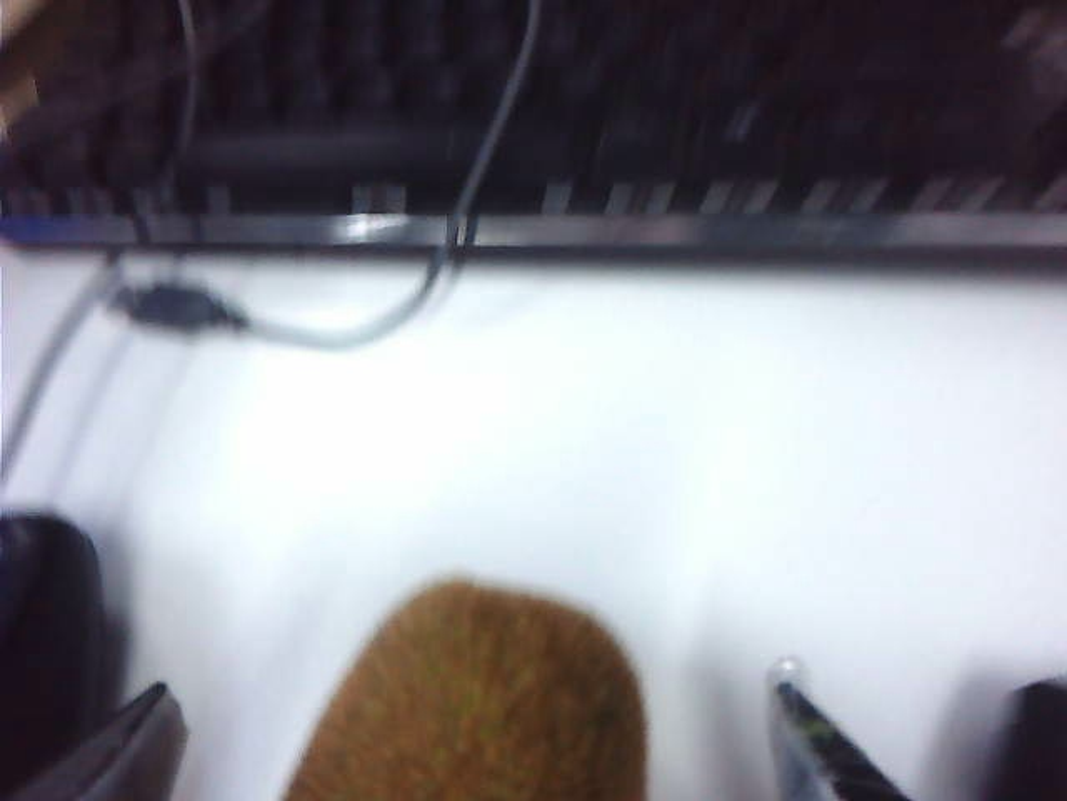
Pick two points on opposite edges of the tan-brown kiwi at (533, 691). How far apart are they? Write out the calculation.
Physical span ≈ 4.3 cm
Edges: (339, 691), (639, 691)
Span in pixels = 639 - 339 = 300 px
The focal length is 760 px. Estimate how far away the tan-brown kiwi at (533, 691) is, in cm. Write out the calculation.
Distance from the camera = focal length · physical span / span in pixels = 760 · 4.3 / 300 = 10.9 cm
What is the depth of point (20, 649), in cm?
13.9
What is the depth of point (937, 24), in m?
0.190
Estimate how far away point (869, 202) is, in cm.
17.4
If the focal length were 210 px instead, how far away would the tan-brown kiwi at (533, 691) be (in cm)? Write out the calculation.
Distance from the camera = focal length · physical span / span in pixels = 210 · 4.3 / 300 = 3.0 cm
